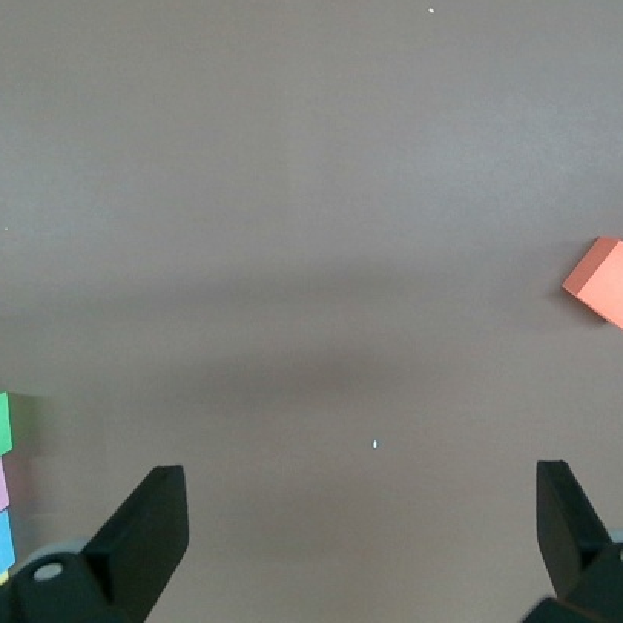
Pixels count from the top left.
> whats the distance to the orange cube seen at (614, 278) from the gripper fingers
Measure in inches. Roughly is fine. Just the number.
16
